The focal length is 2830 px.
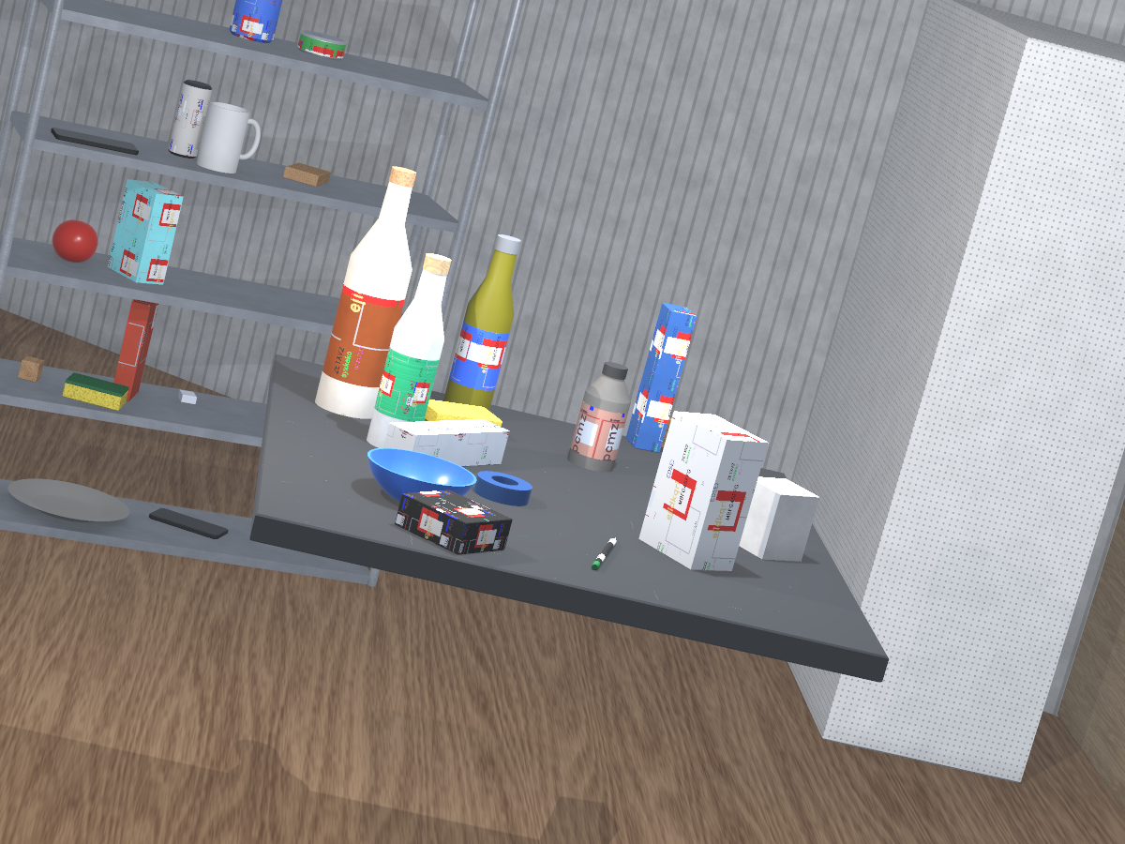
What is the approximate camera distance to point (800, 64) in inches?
227.16

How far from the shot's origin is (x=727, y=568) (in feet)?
10.37

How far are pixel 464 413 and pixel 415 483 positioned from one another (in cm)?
42.3

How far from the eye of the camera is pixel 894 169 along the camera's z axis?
220.26 inches

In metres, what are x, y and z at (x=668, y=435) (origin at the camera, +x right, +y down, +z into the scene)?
(0.119, 0.015, 3.168)

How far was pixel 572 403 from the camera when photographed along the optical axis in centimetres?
606.6

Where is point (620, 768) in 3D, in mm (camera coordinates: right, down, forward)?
(95, 573, 4689)

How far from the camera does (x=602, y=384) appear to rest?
3450 millimetres

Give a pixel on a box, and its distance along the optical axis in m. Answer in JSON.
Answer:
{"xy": [451, 440], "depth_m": 3.279}

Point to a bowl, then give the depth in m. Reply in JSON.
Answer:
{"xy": [416, 473], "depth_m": 3.158}

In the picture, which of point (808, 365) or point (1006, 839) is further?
point (808, 365)

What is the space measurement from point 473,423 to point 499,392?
279.2cm

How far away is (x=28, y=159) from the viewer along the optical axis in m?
4.89

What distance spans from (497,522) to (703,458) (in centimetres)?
27.1

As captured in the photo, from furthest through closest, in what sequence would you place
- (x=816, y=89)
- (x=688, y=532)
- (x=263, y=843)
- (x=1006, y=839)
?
(x=816, y=89) → (x=1006, y=839) → (x=263, y=843) → (x=688, y=532)

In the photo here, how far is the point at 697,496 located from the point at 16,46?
3.89 m

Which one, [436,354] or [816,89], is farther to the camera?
[816,89]

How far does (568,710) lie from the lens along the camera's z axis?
4.91m

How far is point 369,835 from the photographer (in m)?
4.13
